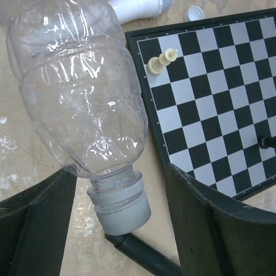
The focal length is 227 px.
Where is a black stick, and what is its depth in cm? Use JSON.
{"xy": [149, 257], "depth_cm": 32.8}
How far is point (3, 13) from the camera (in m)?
0.11
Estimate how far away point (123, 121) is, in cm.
11.0
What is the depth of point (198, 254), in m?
0.09
